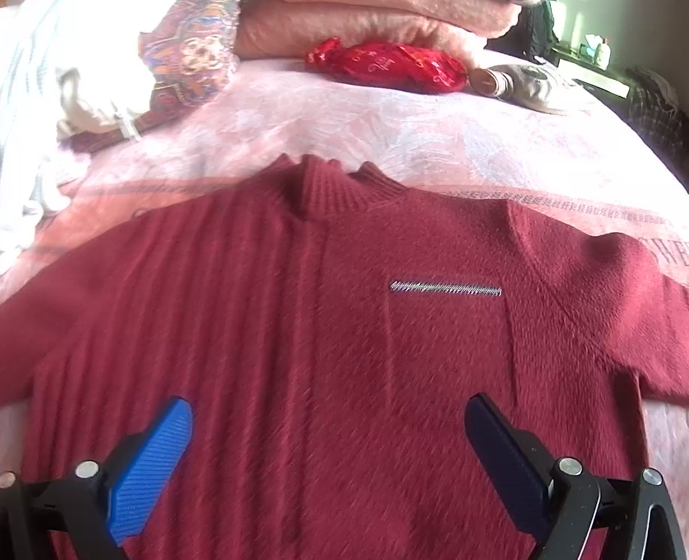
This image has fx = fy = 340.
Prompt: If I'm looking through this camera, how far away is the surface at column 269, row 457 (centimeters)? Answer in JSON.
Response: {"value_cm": 17.0}

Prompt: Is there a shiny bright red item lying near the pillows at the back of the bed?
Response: Yes, there is.

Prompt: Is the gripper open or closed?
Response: It is open.

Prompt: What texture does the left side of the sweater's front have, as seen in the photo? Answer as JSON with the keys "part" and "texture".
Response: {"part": "left side of sweater front", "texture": "vertical ribs"}

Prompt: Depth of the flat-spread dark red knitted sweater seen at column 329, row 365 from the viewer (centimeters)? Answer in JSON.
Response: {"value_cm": 20.5}

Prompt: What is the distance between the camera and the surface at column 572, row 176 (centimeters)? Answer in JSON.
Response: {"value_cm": 35.1}

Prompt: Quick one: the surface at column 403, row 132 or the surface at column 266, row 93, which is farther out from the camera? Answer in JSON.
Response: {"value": "surface at column 266, row 93"}

